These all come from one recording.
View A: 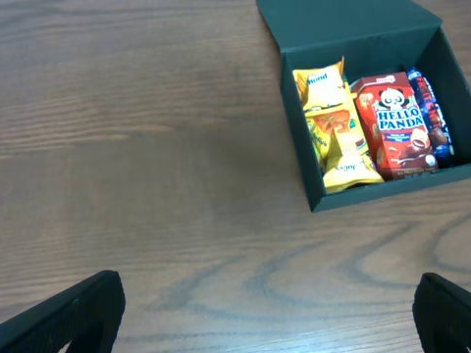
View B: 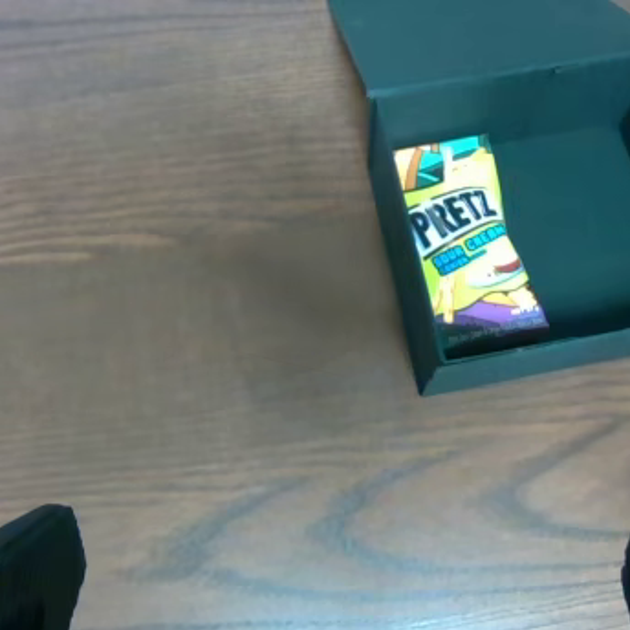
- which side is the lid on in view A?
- right
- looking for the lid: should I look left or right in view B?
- right
